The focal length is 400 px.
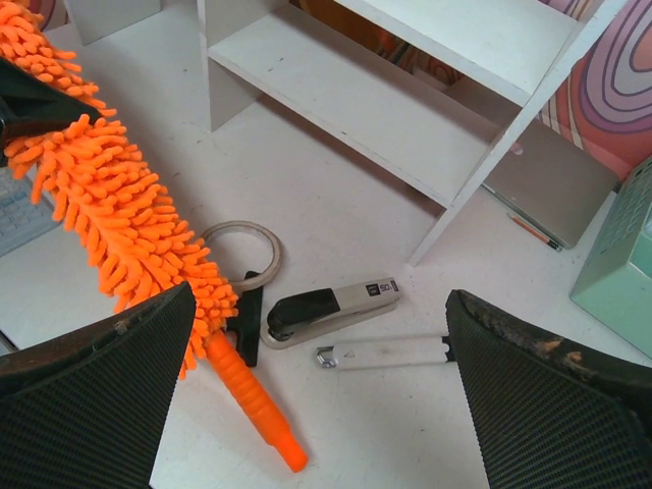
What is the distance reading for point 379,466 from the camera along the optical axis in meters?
0.37

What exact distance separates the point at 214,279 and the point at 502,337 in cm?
28.8

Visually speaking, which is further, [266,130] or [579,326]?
[266,130]

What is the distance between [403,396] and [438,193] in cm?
20.7

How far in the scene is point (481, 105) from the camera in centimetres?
67.0

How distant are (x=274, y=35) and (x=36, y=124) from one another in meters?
0.28

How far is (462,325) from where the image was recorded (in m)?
0.12

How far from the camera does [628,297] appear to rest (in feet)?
1.48

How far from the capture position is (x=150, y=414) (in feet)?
0.38

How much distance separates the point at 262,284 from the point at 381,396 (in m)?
0.17

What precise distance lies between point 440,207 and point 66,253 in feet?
1.48

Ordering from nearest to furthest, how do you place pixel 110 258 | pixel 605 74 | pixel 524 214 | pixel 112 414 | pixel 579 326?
pixel 112 414 → pixel 110 258 → pixel 579 326 → pixel 524 214 → pixel 605 74

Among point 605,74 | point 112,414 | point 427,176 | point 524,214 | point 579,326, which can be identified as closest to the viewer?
point 112,414

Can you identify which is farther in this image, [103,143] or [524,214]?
[524,214]

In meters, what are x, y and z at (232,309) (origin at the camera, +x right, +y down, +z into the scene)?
(-0.083, 0.054, 0.363)

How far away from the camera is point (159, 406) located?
0.394ft

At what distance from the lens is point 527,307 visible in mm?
491

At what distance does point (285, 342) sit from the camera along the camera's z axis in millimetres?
405

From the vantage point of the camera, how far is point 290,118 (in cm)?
58.3

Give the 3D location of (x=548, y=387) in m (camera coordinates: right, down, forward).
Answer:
(0.045, 0.028, 0.080)

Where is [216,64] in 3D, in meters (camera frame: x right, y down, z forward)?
(-0.126, -0.215, 0.468)

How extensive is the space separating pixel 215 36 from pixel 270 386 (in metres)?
0.37

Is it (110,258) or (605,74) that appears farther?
(605,74)
